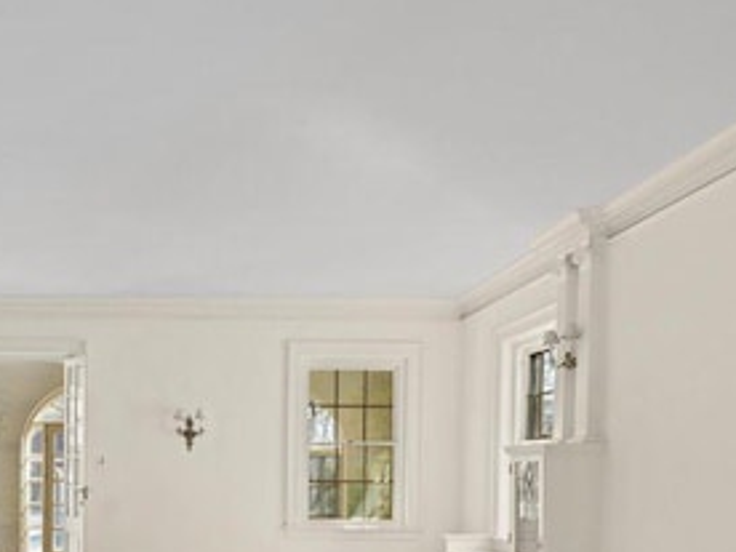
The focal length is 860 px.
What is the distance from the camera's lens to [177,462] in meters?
7.93

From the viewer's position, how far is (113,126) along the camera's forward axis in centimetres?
392

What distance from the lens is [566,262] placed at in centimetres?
627

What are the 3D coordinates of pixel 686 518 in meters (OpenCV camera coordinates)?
(1.67, 1.32, 4.90)

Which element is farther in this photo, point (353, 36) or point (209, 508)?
point (209, 508)

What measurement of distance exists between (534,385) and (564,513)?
1.78m

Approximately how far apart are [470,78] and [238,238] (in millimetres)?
2572

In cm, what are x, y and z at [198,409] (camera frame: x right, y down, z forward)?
(-162, 127, 805)

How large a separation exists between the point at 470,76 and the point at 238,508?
5461 mm

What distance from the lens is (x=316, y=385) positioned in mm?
8601

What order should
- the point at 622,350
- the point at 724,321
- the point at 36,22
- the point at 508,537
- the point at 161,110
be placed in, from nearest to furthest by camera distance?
the point at 36,22 < the point at 161,110 < the point at 724,321 < the point at 622,350 < the point at 508,537

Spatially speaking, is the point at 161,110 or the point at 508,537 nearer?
the point at 161,110

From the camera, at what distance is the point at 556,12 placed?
329 centimetres

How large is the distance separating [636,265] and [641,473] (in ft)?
4.12

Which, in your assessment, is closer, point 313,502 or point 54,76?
point 54,76

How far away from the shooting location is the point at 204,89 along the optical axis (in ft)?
11.9

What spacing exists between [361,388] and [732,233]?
176 inches

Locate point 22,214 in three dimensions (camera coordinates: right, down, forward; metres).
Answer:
(-2.13, -0.39, 5.12)

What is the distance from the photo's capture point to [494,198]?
5.38 metres

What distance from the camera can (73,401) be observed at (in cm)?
783

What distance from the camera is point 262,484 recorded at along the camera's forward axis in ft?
26.5

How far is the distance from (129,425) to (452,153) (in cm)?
475

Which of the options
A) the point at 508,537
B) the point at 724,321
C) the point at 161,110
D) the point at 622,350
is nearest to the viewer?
the point at 161,110
